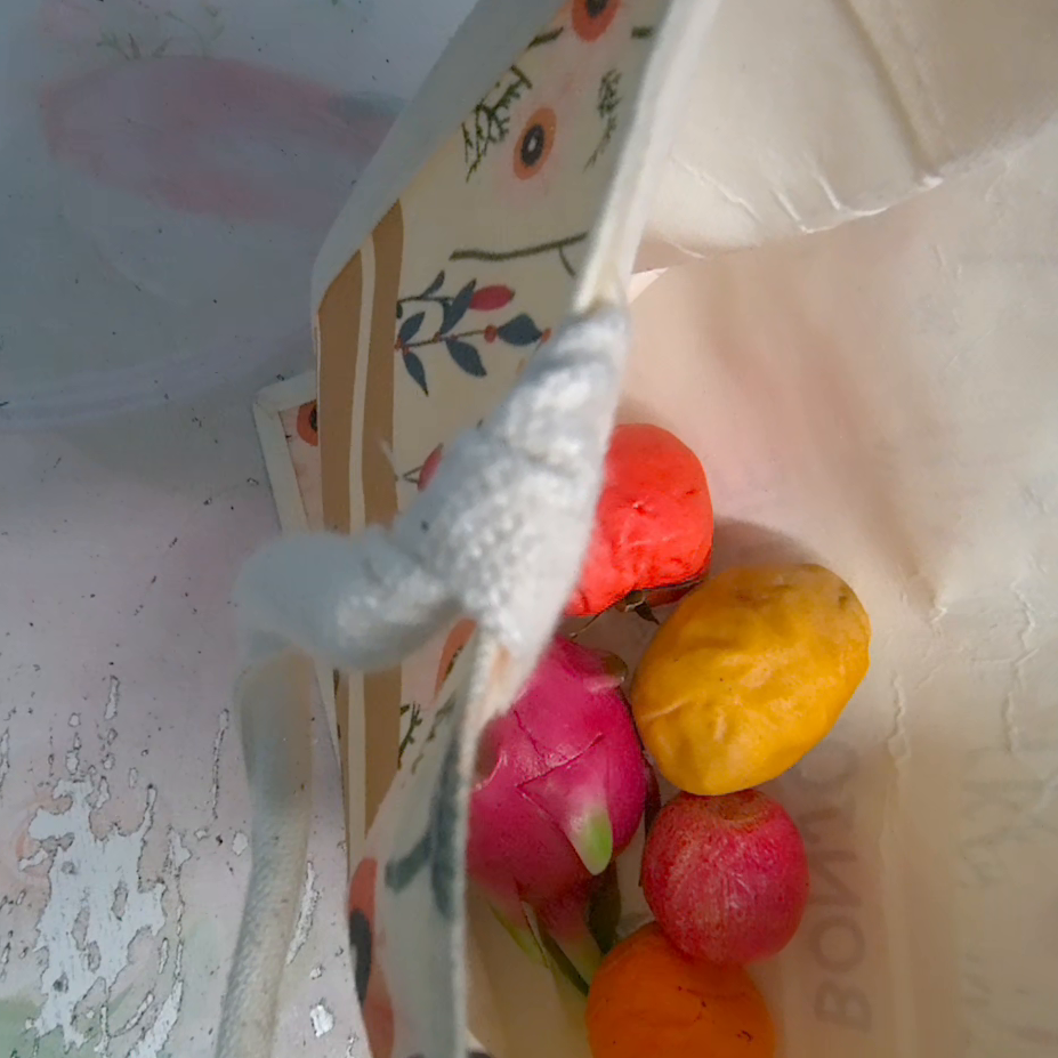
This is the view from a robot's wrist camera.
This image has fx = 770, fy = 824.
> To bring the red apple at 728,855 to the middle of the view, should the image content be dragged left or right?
left
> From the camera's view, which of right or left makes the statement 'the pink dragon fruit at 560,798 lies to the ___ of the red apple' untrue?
right
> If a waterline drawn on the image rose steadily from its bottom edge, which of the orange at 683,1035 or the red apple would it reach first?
the orange
